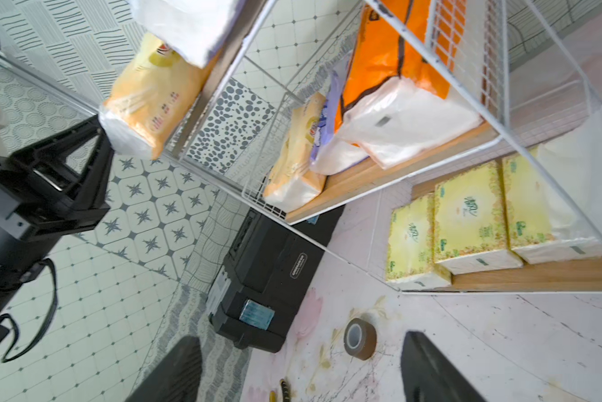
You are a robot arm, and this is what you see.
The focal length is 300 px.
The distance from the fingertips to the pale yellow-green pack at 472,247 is 0.354 metres.
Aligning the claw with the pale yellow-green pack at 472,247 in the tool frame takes 0.213 metres right and 0.152 metres down.
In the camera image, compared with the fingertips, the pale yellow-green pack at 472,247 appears higher.
